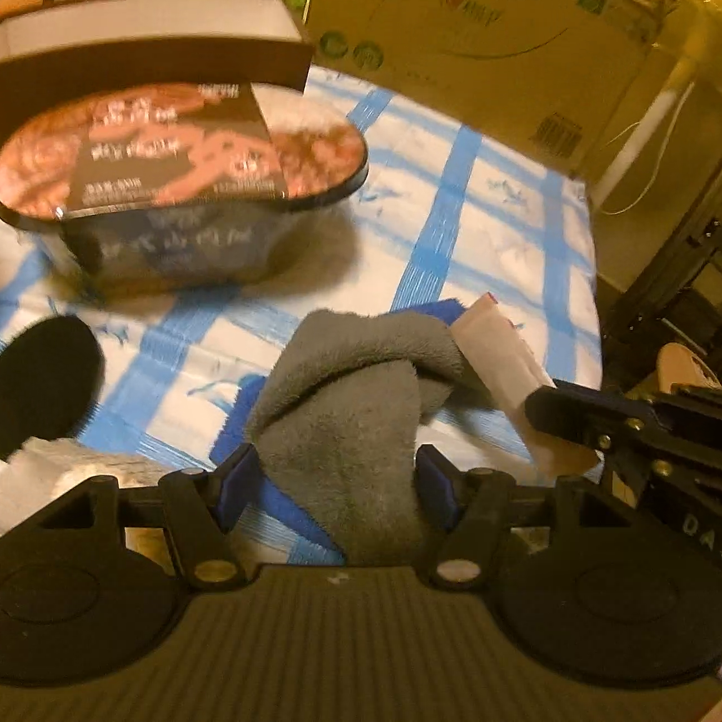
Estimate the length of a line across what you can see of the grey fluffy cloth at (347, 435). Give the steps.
True size ≈ 9.5 cm
Opposite edges: (322, 528), (382, 315)
Size in pixels = √((382 − 322)² + (528 − 315)²) = 221 px
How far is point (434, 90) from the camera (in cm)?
43.1
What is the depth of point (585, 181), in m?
0.461
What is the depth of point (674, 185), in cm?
67.3
